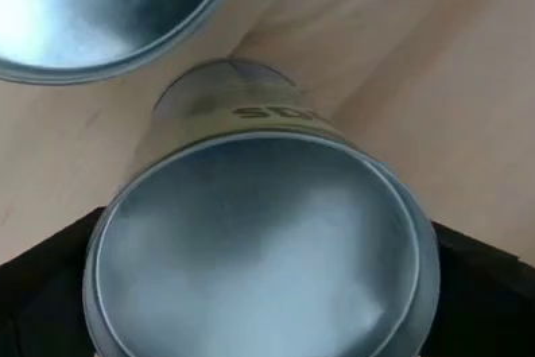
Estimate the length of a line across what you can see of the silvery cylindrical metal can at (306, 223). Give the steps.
Physical span ≈ 5.8 cm
Endpoints: (100, 223), (429, 223)
Span in the image = 429 - 100 = 329 px
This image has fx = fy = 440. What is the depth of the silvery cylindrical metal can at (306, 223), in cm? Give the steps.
Depth = focal length * physical span / span in the image = 440 * 5.8 / 329 = 7.8 cm
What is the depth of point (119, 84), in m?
0.162
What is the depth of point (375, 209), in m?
0.078
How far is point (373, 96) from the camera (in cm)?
16.7
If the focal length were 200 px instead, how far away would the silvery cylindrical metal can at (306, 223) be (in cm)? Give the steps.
Depth = focal length * physical span / span in the image = 200 * 5.8 / 329 = 3.5 cm
